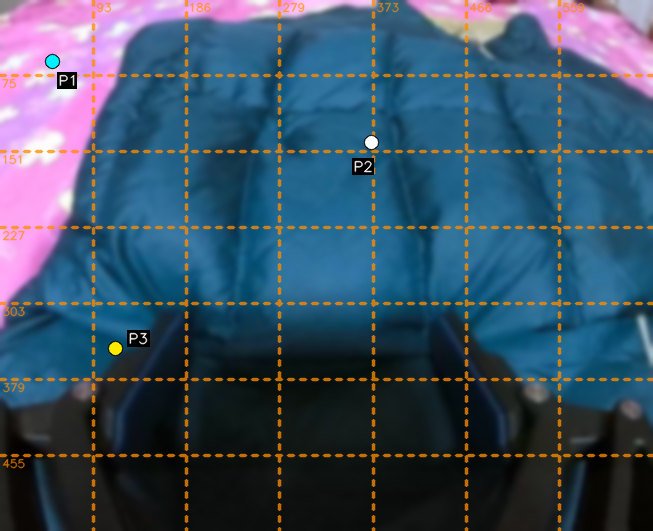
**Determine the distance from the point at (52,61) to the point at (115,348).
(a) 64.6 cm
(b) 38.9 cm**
(b)

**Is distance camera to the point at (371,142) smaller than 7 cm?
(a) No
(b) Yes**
(a)

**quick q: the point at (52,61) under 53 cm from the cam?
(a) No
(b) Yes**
(b)

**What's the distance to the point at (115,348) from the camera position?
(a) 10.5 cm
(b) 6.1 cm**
(a)

